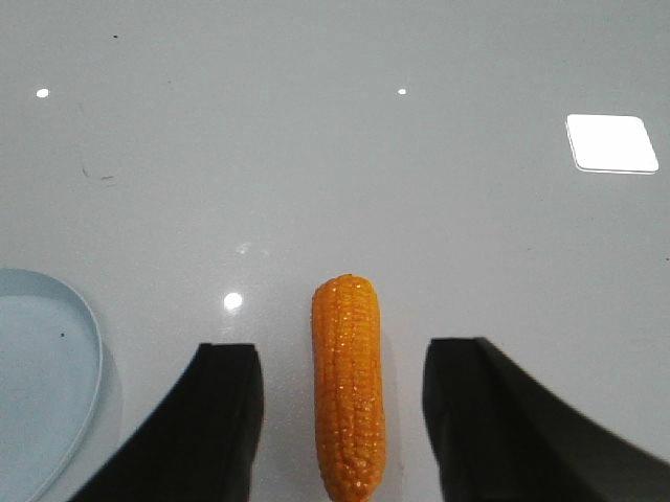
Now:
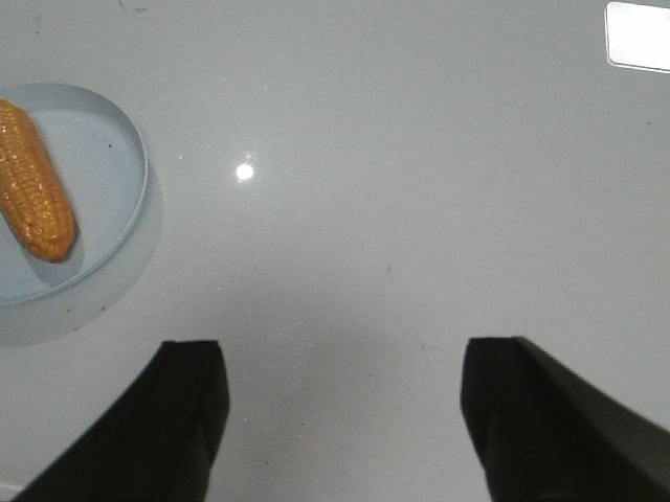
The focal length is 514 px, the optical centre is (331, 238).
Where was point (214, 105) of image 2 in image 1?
[182, 274]
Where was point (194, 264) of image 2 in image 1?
hidden
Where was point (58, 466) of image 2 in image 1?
on the gripper
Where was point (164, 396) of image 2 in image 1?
on the gripper
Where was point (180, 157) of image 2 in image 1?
[143, 340]
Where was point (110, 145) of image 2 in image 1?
[62, 335]
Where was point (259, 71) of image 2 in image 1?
[231, 232]
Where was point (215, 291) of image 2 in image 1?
out of view
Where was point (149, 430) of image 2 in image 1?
on the gripper
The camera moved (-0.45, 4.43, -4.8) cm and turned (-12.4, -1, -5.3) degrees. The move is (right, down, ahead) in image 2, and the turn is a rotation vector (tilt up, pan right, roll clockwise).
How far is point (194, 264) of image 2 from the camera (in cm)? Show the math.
Match in image 1: hidden, so can't triangulate
Depth by eye ≈ 37.3 cm
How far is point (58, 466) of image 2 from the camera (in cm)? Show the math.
Match in image 1: it moves with the camera, so can't triangulate
Depth by eye ≈ 7.5 cm
